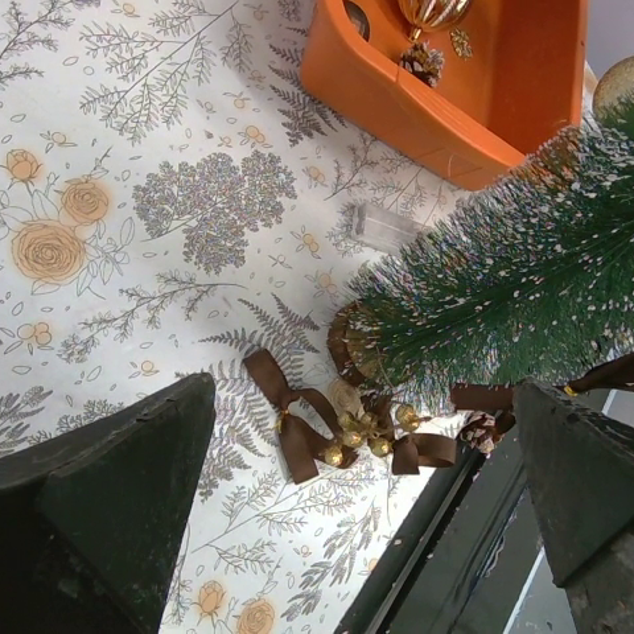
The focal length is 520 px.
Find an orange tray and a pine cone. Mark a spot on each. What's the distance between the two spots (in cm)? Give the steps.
Orange tray: at (499, 102), depth ≈ 57.0 cm
Pine cone: at (423, 60), depth ≈ 47.5 cm
Difference across the image ≈ 9.6 cm
Depth difference = 57.0 - 47.5 = 9.5 cm
Straight-line distance = √(difference across the image² + depth difference²) = √(9.6² + 9.5²) = 13.5 cm
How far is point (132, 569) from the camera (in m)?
0.099
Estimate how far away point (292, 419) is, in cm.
38.3
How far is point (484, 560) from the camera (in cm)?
48.5
